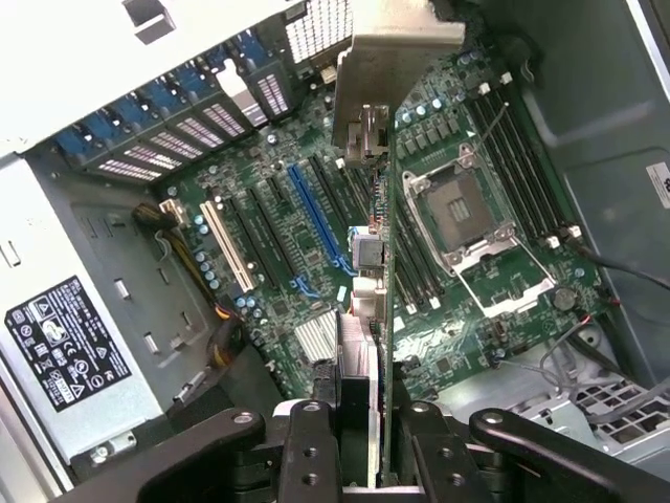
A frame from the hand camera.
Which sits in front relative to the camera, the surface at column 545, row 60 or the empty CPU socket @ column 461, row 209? The surface at column 545, row 60
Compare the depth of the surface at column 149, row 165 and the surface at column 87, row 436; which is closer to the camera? The surface at column 87, row 436
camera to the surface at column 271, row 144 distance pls 363 millimeters
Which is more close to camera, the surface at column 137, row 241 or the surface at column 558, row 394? The surface at column 137, row 241
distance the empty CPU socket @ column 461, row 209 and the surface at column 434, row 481 314 millimeters
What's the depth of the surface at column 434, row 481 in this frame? 76 millimeters
